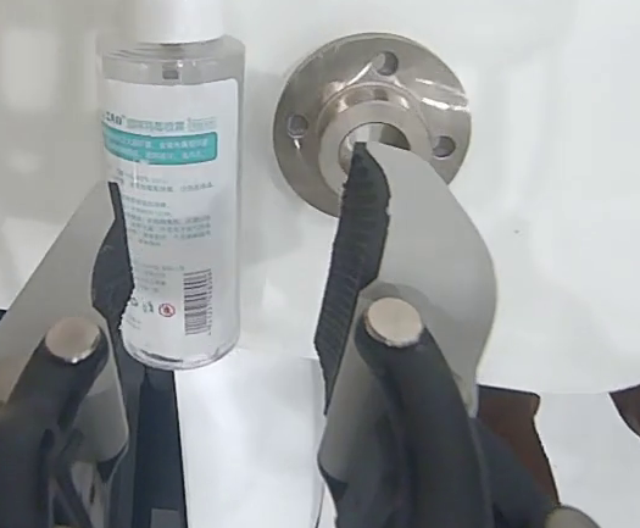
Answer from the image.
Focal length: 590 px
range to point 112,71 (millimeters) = 132
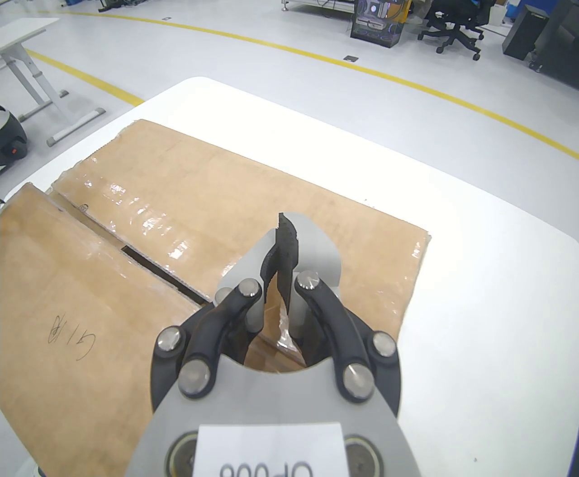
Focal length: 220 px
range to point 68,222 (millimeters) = 168
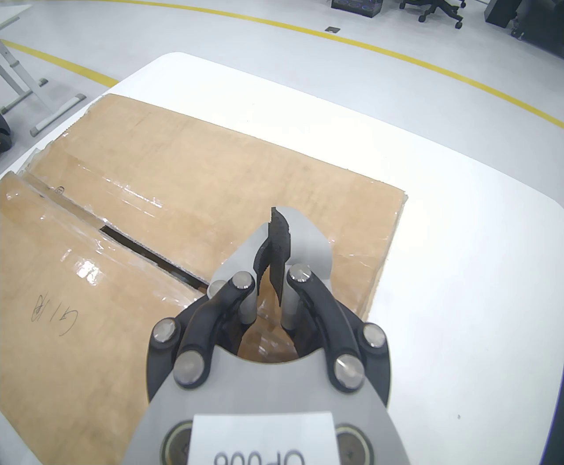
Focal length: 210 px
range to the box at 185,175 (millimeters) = 164
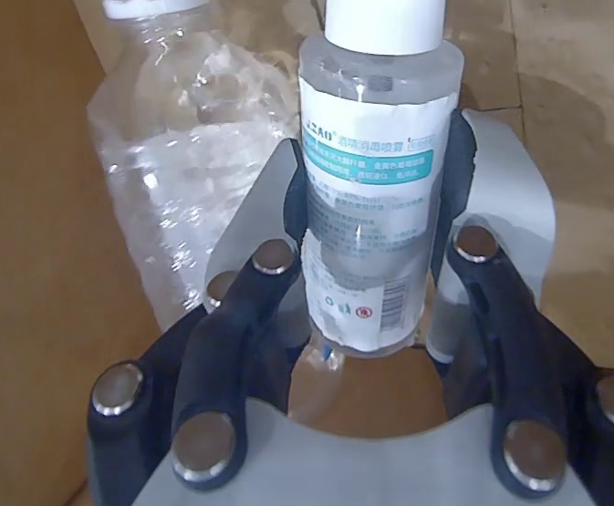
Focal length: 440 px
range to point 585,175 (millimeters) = 122
